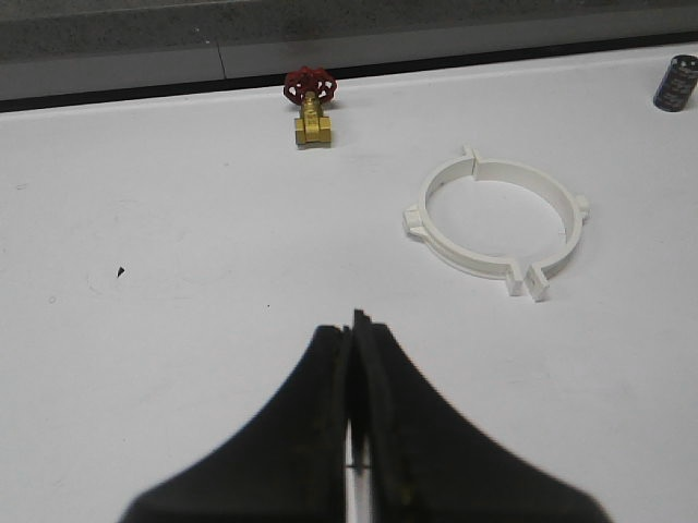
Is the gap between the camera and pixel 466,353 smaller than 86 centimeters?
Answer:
yes
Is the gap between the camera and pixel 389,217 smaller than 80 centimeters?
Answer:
yes
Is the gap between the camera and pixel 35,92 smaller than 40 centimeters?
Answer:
no
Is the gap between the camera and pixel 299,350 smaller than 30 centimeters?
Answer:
no
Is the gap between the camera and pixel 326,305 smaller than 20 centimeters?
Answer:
no
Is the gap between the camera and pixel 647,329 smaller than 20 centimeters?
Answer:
no
